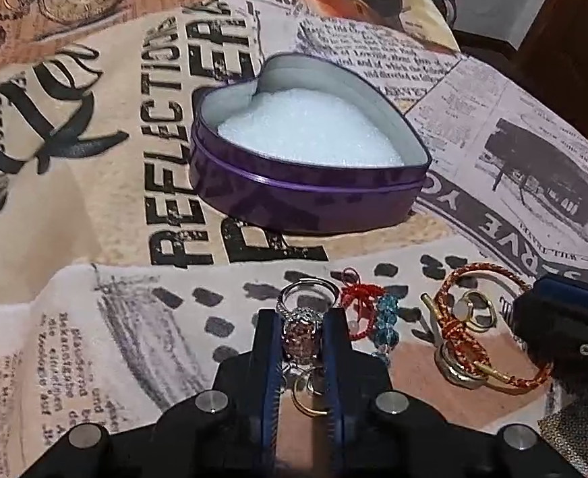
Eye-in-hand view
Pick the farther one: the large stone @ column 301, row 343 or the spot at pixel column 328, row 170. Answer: the spot at pixel column 328, row 170
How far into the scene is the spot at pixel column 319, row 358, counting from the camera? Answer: 12.5 centimetres
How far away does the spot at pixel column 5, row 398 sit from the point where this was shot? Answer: 10.0 centimetres
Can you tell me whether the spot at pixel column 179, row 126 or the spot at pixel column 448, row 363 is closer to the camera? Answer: the spot at pixel column 448, row 363
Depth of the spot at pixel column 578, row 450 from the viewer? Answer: 10.2 centimetres
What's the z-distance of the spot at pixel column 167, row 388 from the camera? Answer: 10.9 centimetres
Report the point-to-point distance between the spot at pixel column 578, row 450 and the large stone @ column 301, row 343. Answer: 10.5 centimetres
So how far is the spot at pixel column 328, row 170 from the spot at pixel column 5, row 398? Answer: 13.7 centimetres
